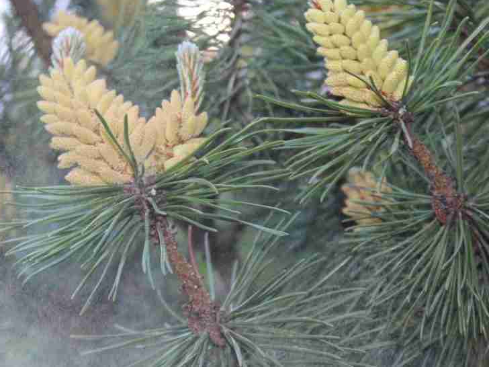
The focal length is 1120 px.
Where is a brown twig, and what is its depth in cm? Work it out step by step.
Position in the image: (182, 269)
Endpoints: (136, 183), (221, 345)
Span in the image = √((221 - 136)² + (345 - 183)²) = 183 px
Physical span ≈ 5.7 cm
Distance = focal length × physical span / span in the image = 1120 × 5.7 / 183 = 34.9 cm
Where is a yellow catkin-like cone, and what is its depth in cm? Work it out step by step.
Position in the image: (86, 126)
Endpoints: (56, 43), (127, 182)
Span in the image = √((127 - 56)² + (182 - 43)²) = 156 px
Physical span ≈ 4.6 cm
Distance = focal length × physical span / span in the image = 1120 × 4.6 / 156 = 33.0 cm
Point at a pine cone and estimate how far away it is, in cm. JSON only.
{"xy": [350, 46], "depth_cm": 33.6}
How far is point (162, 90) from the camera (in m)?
0.415
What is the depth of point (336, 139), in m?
0.353
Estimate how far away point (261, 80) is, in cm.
43.8
